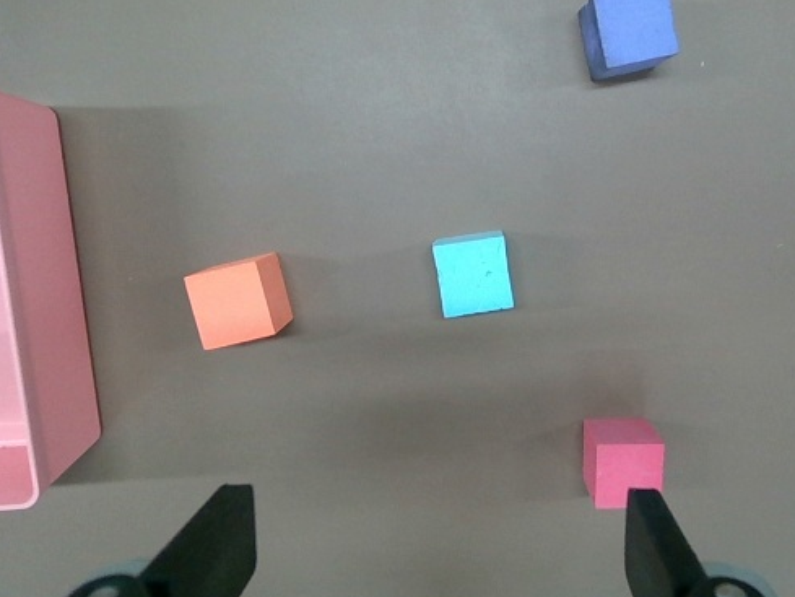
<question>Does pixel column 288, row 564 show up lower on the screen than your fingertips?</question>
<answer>yes</answer>
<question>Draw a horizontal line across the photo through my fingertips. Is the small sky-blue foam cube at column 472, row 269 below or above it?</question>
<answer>above</answer>
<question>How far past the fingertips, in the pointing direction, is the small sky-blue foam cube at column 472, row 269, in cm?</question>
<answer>approximately 34 cm</answer>
